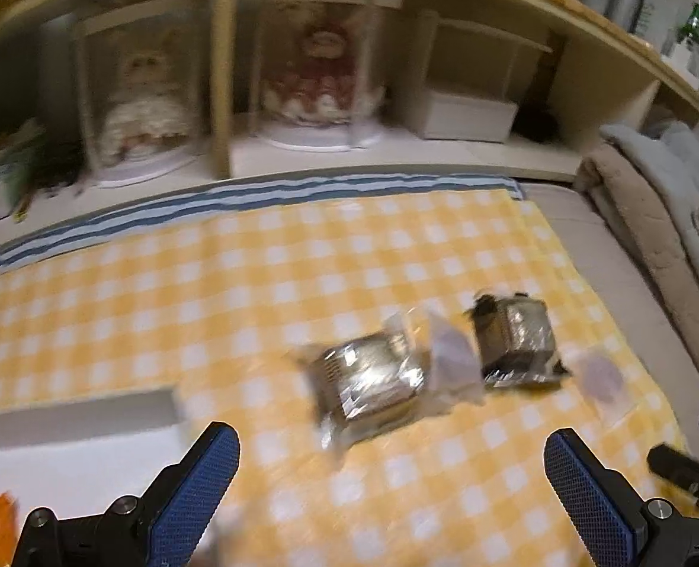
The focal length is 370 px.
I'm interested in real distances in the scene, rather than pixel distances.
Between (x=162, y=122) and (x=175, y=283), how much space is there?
22.2cm

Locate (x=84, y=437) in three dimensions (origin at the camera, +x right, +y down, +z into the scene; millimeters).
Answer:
(-178, 92, 178)

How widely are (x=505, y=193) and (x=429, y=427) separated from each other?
0.986 ft

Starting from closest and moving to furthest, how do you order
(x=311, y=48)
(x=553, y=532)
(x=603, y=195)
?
(x=553, y=532) → (x=311, y=48) → (x=603, y=195)

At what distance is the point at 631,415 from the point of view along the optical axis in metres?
0.247

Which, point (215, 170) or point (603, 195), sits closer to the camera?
point (215, 170)

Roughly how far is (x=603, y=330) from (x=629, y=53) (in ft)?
1.514

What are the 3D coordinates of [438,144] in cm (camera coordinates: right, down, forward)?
(12.5, -20.7, 50.4)

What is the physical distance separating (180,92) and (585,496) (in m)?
0.484

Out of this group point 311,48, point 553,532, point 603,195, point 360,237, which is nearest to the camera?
point 553,532

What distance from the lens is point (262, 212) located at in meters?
0.337

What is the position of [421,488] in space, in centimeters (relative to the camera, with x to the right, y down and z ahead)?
(4.5, 13.3, 20.9)

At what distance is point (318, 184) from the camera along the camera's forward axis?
0.379 m

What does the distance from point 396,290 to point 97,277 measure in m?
0.268

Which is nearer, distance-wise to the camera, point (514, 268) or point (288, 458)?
point (288, 458)

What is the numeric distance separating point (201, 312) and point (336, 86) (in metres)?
0.325

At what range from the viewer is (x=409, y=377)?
0.735 feet

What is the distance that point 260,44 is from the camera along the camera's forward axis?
0.383m

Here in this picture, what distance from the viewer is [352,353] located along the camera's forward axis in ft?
0.757

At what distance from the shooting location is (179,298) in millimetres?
272

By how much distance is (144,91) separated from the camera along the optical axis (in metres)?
0.337

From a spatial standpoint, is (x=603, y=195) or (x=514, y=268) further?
(x=603, y=195)

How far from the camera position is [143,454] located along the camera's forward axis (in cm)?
18.9
